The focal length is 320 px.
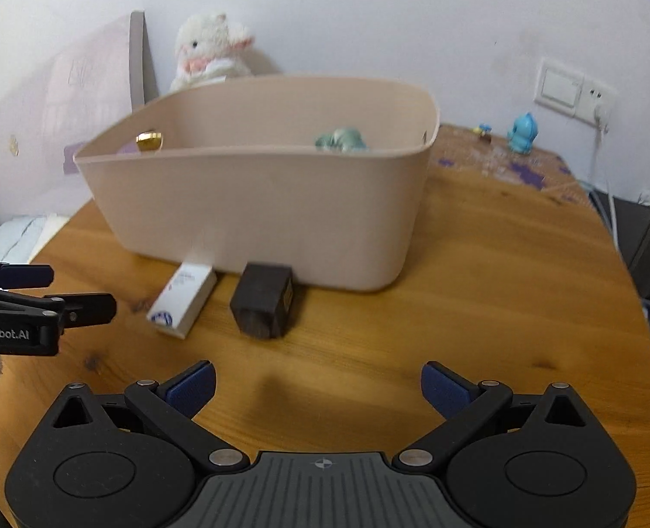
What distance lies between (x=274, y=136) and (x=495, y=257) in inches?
10.69

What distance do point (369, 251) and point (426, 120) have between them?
5.40 inches

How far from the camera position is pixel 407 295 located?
23.9cm

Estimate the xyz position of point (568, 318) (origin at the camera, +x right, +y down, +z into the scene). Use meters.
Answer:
(0.206, 0.041, 0.213)

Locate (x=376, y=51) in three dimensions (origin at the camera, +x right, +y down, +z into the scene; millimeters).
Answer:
(88, -371, 467)

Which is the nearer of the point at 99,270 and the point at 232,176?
the point at 232,176

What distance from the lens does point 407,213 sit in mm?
185

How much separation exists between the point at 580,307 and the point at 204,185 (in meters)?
0.313

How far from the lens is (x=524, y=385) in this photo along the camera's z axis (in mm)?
177

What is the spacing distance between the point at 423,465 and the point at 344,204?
139 mm

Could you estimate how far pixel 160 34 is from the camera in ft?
1.649

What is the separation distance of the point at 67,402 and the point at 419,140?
309 mm

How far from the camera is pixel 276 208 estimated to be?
183 mm

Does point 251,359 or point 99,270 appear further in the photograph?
point 99,270

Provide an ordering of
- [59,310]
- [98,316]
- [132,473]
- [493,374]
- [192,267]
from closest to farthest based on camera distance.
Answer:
1. [132,473]
2. [59,310]
3. [98,316]
4. [493,374]
5. [192,267]

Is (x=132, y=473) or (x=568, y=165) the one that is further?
(x=568, y=165)

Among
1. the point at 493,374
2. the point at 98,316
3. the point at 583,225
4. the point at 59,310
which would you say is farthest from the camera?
the point at 583,225

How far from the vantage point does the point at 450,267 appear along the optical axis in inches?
10.18

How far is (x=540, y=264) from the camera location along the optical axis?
260 mm

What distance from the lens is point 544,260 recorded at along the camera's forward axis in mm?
263

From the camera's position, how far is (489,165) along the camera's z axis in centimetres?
40.3

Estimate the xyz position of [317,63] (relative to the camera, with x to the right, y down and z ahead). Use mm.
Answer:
(-12, -369, 510)

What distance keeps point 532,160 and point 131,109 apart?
2.560 ft
